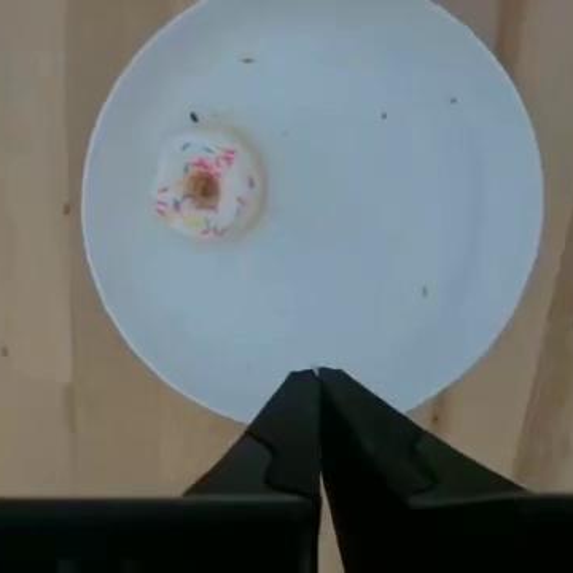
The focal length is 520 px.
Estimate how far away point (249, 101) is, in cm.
22.6
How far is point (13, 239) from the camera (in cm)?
25.3
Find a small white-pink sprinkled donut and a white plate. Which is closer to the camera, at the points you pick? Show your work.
Small white-pink sprinkled donut: at (212, 182), depth: about 22.1 cm
White plate: at (366, 285), depth: about 24.5 cm
Comparison: 22.1 < 24.5
Closer to the camera: small white-pink sprinkled donut
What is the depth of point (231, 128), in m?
0.230
